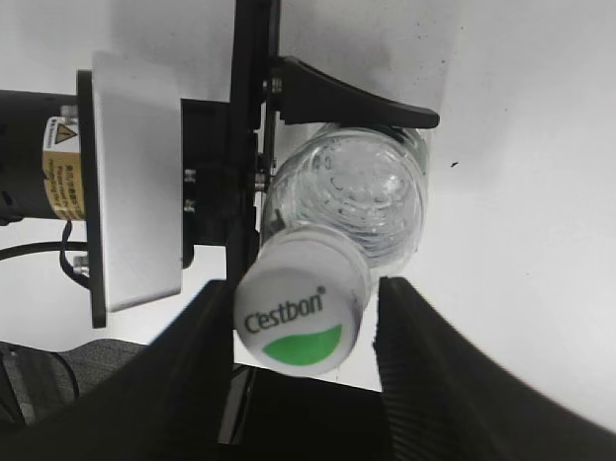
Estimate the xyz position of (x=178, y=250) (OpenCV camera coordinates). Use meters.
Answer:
(-0.038, 0.006, 0.143)

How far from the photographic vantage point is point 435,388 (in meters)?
0.076

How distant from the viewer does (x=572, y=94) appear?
0.235 meters

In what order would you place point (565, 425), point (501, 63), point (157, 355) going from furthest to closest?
point (501, 63), point (157, 355), point (565, 425)

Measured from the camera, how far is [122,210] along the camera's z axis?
13.4 cm

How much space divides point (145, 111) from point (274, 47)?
92 mm

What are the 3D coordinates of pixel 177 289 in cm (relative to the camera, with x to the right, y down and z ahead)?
(-4.0, 1.8, 14.9)

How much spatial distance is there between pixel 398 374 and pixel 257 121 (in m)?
0.131

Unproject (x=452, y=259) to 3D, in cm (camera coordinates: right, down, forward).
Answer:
(8.5, 1.7, 28.6)

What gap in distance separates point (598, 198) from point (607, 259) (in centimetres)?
3.6

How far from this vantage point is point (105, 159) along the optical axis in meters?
0.128

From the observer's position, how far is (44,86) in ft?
1.000

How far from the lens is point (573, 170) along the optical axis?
0.249 meters

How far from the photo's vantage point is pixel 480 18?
232mm

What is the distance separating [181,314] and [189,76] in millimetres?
213

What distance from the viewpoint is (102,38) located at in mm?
282

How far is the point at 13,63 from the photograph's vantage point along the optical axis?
303 millimetres

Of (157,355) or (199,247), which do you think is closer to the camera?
(157,355)

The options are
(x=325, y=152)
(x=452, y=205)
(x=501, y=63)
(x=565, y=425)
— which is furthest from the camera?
(x=452, y=205)

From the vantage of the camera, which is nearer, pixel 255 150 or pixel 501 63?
pixel 255 150

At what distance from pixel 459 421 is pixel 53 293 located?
0.369 m

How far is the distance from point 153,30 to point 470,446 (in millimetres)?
276

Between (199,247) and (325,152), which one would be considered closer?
(325,152)
